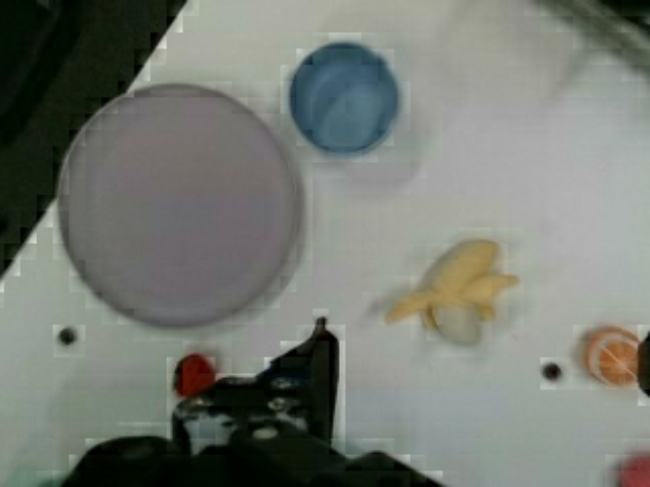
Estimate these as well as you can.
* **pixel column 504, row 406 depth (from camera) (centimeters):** 63.2
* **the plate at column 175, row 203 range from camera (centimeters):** 61.2
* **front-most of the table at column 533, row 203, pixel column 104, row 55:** table at column 533, row 203
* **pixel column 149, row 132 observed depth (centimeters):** 60.8
